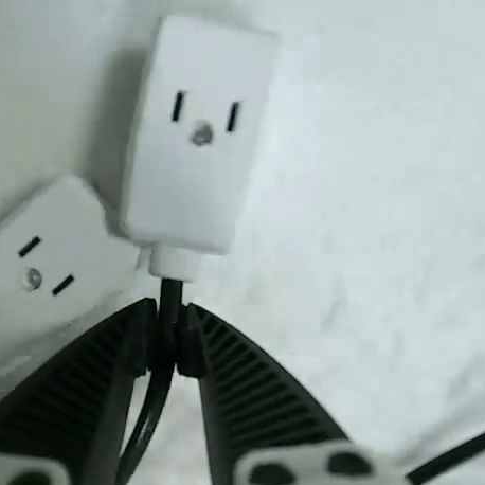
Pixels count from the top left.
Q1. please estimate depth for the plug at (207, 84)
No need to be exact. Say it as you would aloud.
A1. Five inches

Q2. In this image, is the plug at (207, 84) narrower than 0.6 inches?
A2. No

